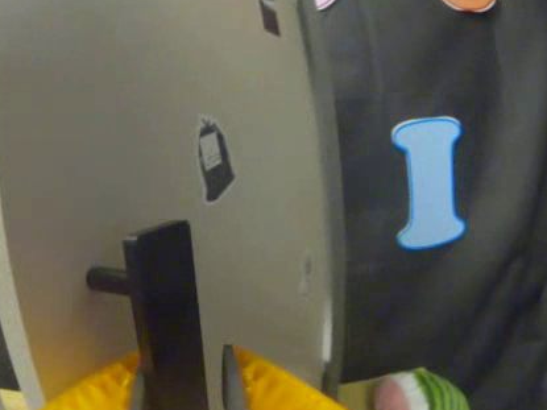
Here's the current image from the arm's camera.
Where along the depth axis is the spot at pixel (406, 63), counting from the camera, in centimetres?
86.4 cm or so.

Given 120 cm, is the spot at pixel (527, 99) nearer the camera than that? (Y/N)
Y

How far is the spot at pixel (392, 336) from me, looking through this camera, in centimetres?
About 97.1 cm.

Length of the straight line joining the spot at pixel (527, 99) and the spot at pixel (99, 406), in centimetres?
It comes to 104.3 cm.

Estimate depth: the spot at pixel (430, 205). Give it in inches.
About 36.0 in from the camera.

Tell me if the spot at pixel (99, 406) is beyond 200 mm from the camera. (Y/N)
N

